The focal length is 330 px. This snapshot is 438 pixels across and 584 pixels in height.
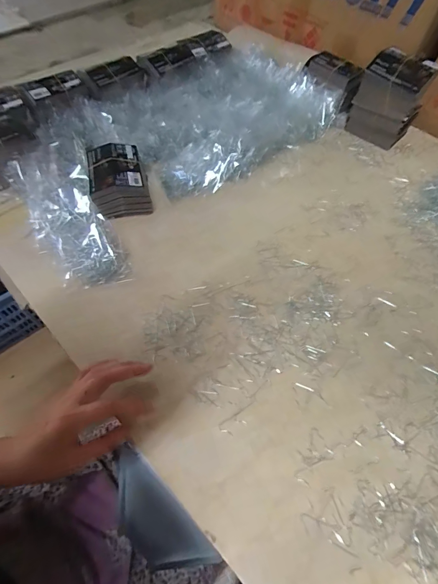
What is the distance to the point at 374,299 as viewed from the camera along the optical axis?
1.490 feet

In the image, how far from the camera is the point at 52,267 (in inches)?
17.99

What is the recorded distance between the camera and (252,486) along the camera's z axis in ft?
1.09

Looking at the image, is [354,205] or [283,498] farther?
[354,205]

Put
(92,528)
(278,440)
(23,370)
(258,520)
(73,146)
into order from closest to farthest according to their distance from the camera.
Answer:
(258,520)
(278,440)
(92,528)
(73,146)
(23,370)

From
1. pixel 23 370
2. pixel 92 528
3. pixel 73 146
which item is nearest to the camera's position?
pixel 92 528

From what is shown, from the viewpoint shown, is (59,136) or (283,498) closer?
(283,498)

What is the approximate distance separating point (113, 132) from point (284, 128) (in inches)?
12.03

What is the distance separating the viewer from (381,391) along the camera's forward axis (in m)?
0.39

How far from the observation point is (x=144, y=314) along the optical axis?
1.399ft

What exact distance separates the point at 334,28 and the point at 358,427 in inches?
32.05

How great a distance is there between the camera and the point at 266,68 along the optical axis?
69.0cm

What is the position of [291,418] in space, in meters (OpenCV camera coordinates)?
(0.080, 0.141, 0.364)

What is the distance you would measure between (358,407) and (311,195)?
1.155 ft

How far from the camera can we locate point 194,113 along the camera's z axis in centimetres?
58.4

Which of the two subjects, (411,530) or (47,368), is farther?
(47,368)

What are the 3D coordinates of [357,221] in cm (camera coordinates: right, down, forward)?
(22.4, -11.4, 53.1)

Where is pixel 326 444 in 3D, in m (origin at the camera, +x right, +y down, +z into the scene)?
(0.116, 0.164, 0.354)

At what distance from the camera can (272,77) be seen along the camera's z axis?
2.234 ft

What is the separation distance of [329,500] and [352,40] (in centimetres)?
85.6

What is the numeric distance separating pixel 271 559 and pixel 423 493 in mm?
169

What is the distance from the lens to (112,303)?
436 millimetres

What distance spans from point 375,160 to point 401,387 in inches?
17.56
